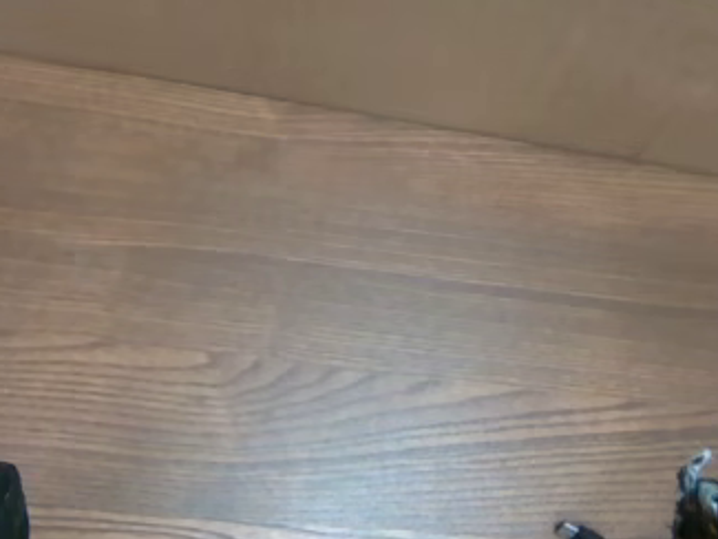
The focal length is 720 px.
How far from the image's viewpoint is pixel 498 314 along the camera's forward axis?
0.631m

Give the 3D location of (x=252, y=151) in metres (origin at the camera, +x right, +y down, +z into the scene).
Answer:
(-0.096, -0.107, 0.648)

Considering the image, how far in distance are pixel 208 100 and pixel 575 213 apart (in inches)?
14.38

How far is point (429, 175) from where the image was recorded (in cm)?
67.9

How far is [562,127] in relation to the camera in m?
0.698

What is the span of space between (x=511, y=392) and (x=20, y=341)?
38.8 cm

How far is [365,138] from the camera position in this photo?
681 mm

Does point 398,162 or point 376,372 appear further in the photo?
point 398,162

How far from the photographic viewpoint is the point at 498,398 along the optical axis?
59.8cm

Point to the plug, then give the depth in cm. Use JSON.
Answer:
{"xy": [579, 537], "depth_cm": 55.8}

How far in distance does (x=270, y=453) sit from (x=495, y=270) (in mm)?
259

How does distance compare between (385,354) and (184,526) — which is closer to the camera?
(184,526)

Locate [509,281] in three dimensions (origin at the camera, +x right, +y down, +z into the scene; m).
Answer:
(0.135, 0.011, 0.647)

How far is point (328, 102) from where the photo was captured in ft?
2.235

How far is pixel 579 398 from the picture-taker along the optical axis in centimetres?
61.4

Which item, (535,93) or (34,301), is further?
(535,93)

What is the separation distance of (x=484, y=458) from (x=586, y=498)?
0.292 ft

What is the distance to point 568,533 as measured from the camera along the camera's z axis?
0.560 metres
